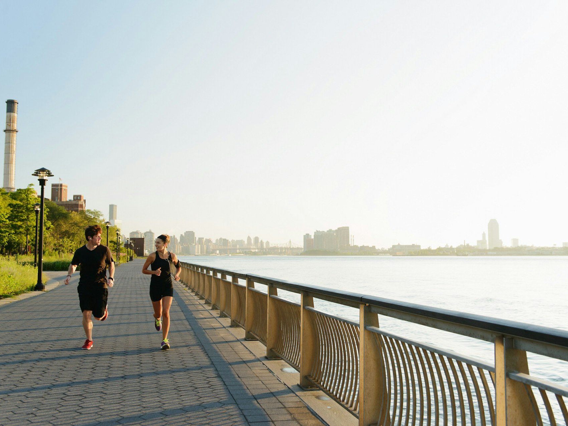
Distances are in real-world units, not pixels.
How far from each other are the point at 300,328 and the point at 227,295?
6590 millimetres

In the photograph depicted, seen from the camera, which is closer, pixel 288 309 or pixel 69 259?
pixel 288 309

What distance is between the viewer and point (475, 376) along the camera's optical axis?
9.20ft

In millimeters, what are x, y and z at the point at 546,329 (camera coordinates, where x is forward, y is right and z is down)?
(2312, 1185, 527)

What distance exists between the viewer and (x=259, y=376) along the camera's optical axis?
6.30 meters

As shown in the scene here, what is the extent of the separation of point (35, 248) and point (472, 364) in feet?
151

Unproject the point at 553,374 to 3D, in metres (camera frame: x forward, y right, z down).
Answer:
(13.81, 7.26, 4.36)

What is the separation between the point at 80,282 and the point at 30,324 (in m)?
4.11

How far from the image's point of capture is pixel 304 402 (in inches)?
204

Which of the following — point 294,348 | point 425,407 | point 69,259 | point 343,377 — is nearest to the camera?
point 343,377

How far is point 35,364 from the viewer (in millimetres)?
7100

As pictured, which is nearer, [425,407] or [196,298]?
[425,407]

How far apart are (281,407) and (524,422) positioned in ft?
9.31

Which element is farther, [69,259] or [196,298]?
[69,259]

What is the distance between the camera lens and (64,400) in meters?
5.26

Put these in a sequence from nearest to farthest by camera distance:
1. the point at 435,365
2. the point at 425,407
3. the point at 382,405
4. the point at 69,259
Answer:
the point at 435,365
the point at 382,405
the point at 425,407
the point at 69,259

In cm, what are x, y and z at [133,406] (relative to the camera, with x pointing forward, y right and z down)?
(503, -145, 187)

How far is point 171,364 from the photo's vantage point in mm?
7081

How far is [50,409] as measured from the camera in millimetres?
4933

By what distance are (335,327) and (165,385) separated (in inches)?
87.1

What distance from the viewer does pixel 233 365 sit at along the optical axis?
6.95 m

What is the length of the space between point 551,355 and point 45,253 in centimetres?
5560

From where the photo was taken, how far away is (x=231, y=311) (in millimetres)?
10921
